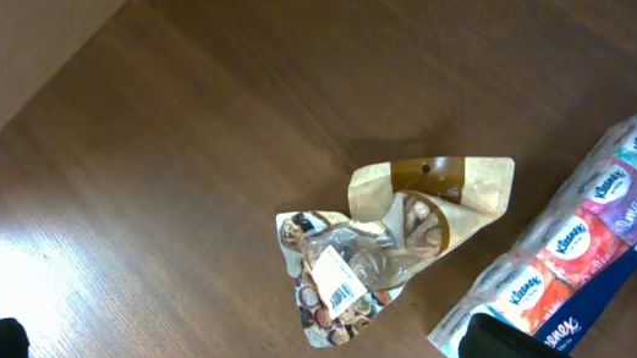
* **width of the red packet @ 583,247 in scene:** 0.055 meters
